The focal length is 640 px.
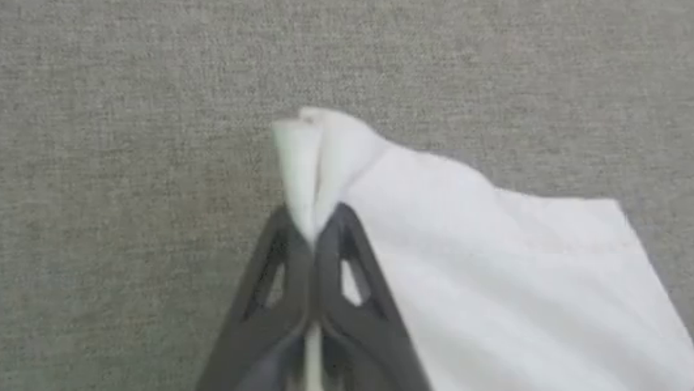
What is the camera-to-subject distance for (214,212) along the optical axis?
6.11 inches

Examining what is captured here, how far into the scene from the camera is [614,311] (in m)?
0.180

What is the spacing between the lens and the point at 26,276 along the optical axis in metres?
0.139

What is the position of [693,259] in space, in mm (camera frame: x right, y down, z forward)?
(103, 19, 201)

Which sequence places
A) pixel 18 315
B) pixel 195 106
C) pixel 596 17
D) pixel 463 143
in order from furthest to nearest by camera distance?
pixel 596 17, pixel 463 143, pixel 195 106, pixel 18 315

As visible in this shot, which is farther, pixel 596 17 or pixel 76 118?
pixel 596 17

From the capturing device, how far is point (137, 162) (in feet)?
0.497

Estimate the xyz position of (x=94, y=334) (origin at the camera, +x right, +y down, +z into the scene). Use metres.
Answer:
(-0.058, 0.032, 0.142)

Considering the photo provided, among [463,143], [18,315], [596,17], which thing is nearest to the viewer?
[18,315]

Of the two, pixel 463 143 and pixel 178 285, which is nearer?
pixel 178 285

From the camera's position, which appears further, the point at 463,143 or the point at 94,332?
the point at 463,143

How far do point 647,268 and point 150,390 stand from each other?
141mm

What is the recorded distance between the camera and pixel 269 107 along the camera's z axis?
0.541 feet

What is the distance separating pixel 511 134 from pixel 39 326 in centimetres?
13.4

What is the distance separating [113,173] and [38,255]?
0.025 meters

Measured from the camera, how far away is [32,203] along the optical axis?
142 millimetres

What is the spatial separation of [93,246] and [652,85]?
0.175m

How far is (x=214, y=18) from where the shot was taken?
6.50 inches

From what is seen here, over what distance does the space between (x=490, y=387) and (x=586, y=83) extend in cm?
9.7

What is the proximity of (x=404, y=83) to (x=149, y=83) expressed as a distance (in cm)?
6.9

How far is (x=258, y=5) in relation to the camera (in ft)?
0.557

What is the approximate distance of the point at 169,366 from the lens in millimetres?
146

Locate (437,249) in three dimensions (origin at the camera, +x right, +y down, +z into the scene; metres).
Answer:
(0.022, 0.013, 0.161)
